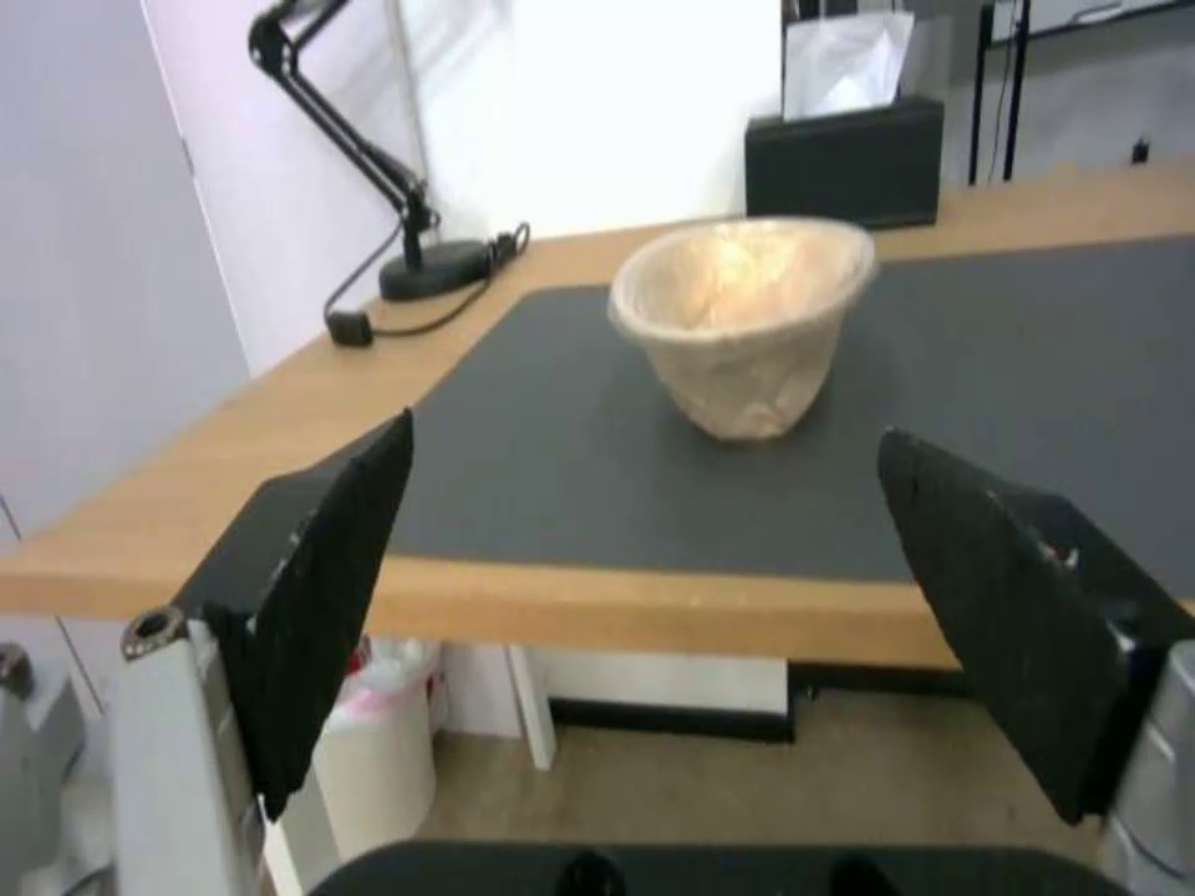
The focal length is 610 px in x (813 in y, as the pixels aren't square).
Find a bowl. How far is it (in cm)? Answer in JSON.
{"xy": [732, 306], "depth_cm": 42.2}
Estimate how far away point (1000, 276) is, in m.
0.48
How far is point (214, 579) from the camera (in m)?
0.08
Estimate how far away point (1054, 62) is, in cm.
235.5
